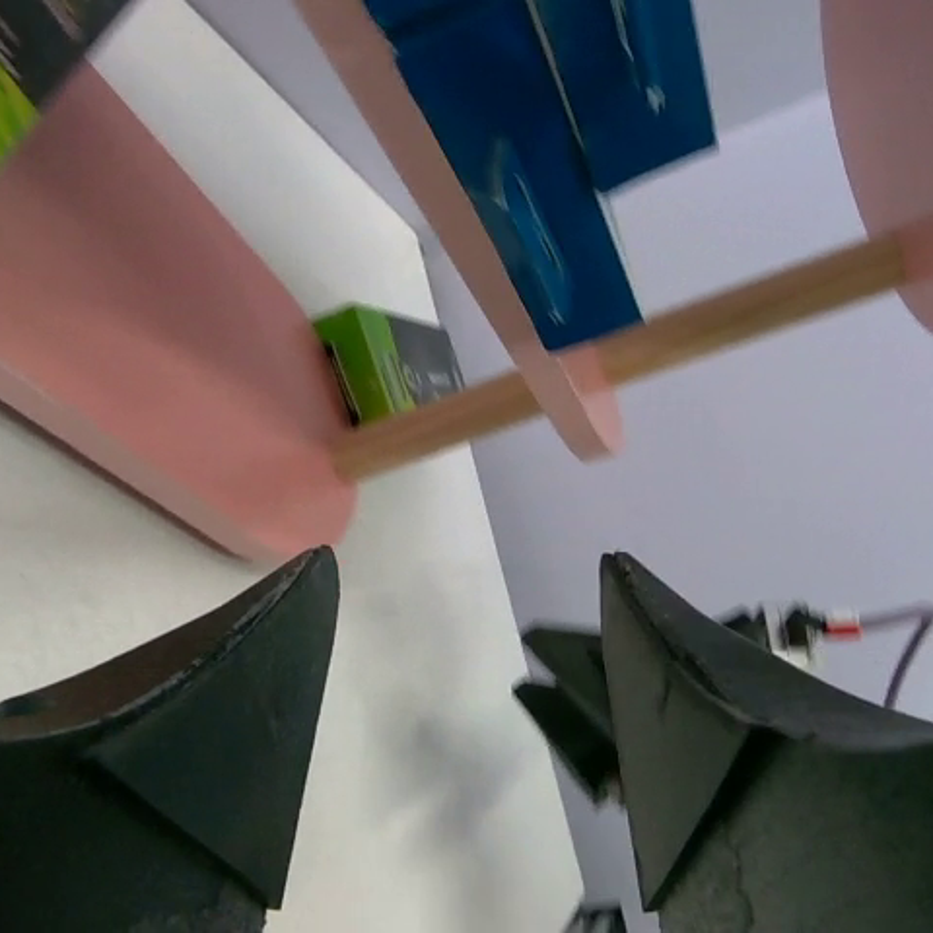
The left/right displacement of the bottom board at (113, 370) relative to the tool tip is 5.8 inches to the left.
The wooden post at (657, 346) has a depth from the camera of 15.5 inches.
The lateral move that lines the hand up with the wooden post at (657, 346) is 3.3 inches to the right.
